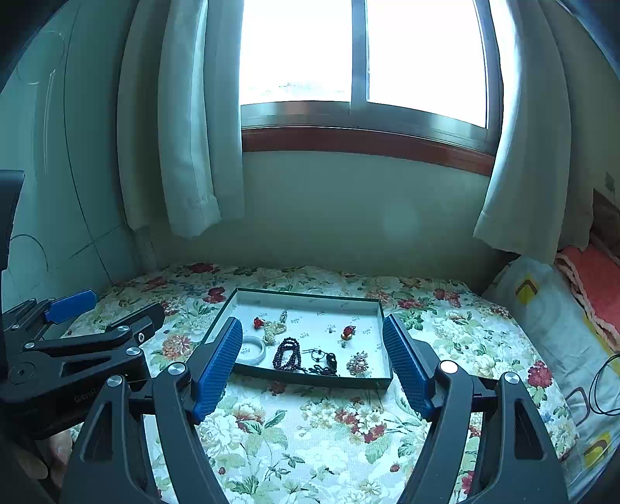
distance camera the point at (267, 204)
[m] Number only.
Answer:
0.693
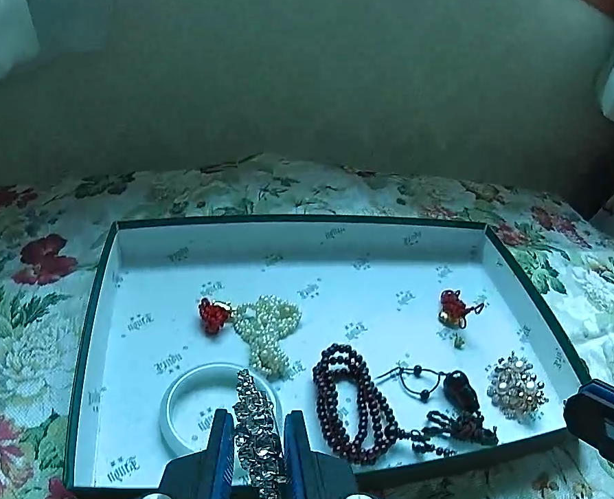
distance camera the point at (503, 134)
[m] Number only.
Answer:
0.629
